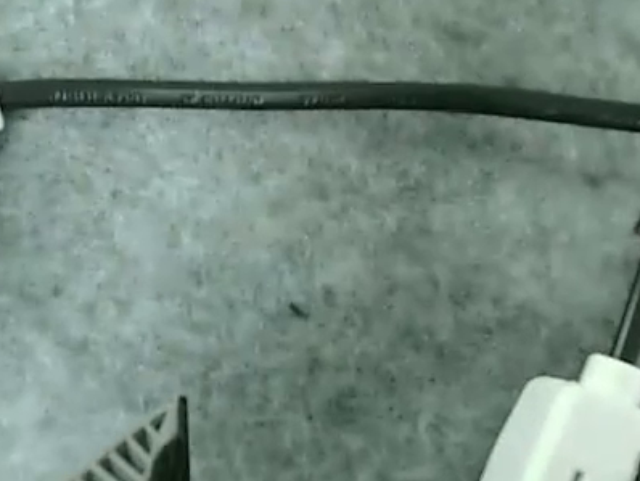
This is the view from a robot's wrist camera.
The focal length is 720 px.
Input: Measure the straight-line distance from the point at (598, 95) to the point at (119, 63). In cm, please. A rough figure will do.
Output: 10
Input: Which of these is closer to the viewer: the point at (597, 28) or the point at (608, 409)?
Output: point at (608, 409)
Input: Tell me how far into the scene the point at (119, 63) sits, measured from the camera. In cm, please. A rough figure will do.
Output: 15
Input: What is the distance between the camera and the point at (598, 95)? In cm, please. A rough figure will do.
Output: 16
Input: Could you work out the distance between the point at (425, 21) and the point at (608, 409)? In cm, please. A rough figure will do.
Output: 9
